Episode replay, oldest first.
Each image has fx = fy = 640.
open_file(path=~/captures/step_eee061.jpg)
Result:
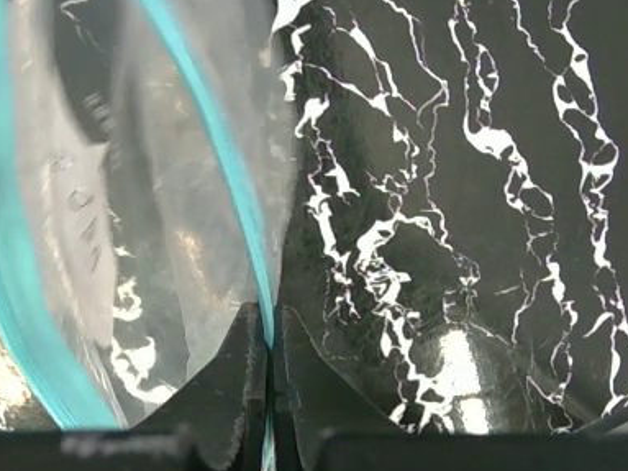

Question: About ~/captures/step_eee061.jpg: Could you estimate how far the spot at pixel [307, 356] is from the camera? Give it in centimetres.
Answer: around 11.1 cm

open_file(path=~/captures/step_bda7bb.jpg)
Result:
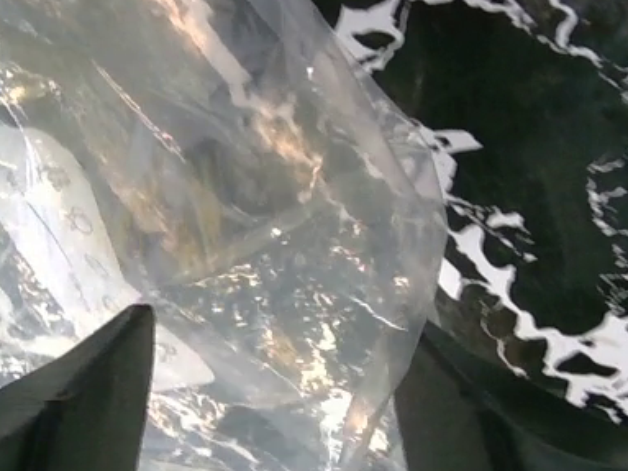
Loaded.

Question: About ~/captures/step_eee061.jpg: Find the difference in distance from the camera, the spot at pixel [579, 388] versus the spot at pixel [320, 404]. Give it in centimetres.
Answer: around 35.3 cm

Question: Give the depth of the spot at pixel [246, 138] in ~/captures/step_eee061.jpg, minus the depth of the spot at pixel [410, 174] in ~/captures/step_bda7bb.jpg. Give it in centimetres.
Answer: 15.0 cm

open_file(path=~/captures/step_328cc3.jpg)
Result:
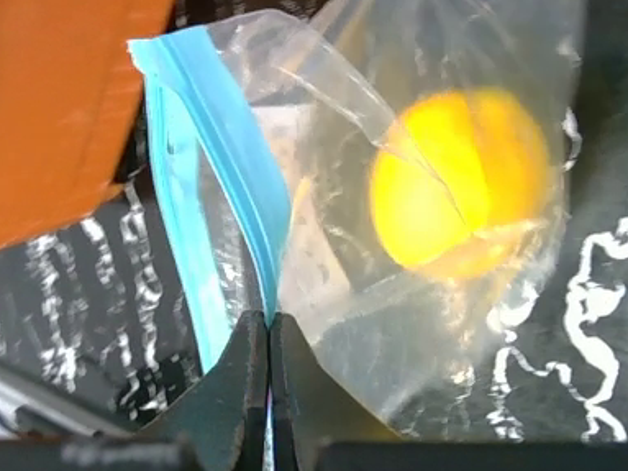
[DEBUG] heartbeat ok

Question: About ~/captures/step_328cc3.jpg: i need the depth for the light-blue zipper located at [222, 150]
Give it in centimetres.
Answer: around 13.9 cm

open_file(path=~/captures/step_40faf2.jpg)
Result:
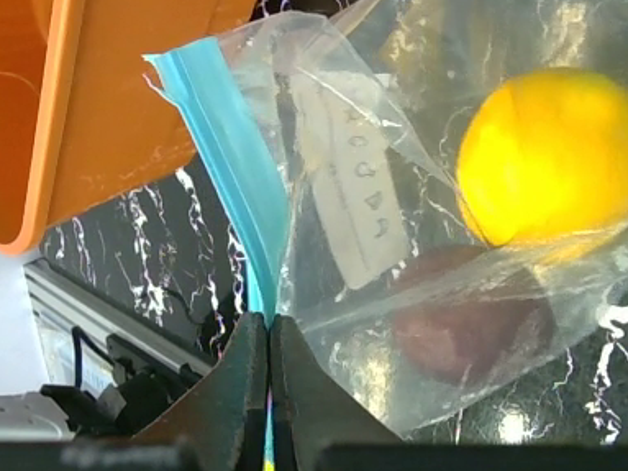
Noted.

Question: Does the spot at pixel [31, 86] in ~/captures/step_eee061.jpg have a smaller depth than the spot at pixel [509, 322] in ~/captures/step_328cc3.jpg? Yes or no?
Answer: yes

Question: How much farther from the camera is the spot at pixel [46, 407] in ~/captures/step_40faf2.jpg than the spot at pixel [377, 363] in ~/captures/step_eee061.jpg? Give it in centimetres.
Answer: 18.1 cm

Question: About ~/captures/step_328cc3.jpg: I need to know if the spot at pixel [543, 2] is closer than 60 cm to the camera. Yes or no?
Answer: yes

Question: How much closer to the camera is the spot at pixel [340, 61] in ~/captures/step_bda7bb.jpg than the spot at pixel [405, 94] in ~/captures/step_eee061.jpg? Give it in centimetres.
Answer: 18.7 cm

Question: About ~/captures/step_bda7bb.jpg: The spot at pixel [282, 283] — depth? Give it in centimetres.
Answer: around 17.7 cm

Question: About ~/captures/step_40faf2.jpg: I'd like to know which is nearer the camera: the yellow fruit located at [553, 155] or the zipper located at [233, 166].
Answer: the zipper

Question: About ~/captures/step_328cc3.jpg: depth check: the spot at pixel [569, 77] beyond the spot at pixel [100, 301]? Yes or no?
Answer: no

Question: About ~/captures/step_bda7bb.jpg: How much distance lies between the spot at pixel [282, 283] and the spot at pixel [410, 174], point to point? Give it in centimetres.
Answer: around 4.8 cm

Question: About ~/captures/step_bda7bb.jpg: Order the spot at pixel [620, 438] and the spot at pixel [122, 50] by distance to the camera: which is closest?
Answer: the spot at pixel [620, 438]

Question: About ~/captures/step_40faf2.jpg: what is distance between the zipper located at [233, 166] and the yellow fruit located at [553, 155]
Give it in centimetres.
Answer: around 13.6 cm

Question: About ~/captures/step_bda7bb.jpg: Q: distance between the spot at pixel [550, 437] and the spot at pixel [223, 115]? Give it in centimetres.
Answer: around 9.9 cm

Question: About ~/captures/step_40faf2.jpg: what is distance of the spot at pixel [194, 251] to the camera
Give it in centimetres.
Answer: around 56.7 cm

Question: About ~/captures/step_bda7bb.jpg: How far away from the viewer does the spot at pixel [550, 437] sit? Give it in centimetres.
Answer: around 7.7 cm

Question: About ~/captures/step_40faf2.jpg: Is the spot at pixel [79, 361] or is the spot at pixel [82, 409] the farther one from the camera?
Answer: the spot at pixel [79, 361]

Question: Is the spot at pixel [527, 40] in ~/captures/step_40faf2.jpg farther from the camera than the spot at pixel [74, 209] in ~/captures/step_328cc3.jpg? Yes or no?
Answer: no

